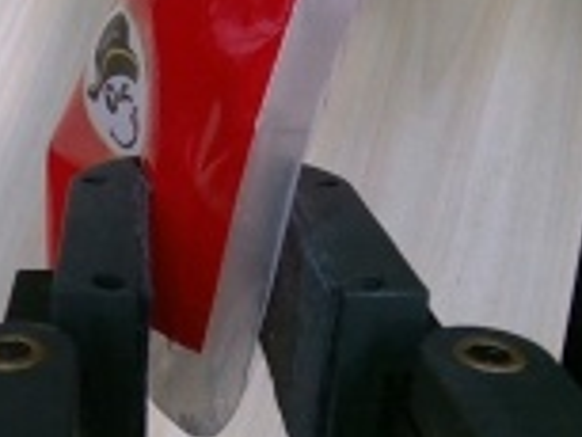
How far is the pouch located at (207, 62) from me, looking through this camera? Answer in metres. About 0.103m.
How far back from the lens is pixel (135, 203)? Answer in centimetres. About 10.2cm.
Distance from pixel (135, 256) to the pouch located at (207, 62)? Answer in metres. Roughly 0.028m.
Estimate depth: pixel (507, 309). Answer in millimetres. Its depth is about 301mm.
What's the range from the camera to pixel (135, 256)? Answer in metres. I'd say 0.089m.
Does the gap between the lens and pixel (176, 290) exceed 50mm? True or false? true
